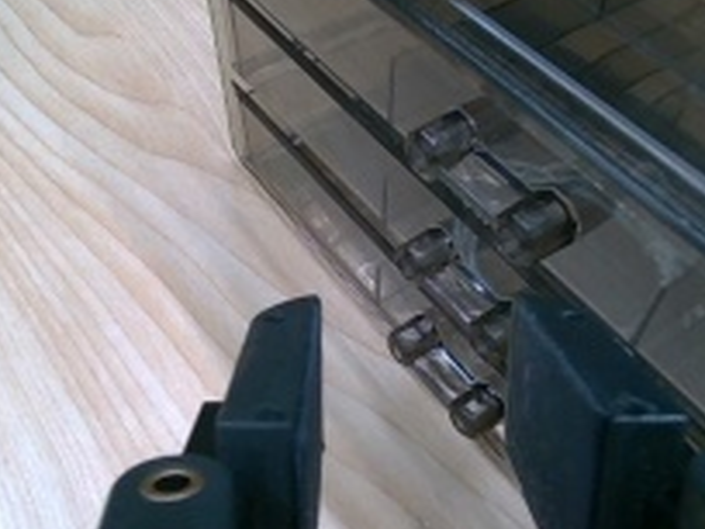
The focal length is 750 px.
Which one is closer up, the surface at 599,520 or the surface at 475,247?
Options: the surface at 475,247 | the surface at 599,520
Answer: the surface at 599,520
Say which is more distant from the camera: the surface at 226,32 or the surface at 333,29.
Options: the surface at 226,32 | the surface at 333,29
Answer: the surface at 226,32
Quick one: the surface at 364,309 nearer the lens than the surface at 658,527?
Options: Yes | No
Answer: No
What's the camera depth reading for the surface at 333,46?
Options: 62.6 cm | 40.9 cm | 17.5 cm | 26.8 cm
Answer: 17.5 cm
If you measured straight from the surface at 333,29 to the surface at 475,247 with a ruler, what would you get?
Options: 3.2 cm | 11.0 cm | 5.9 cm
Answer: 5.9 cm
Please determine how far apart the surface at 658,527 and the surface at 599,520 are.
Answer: 0.6 cm
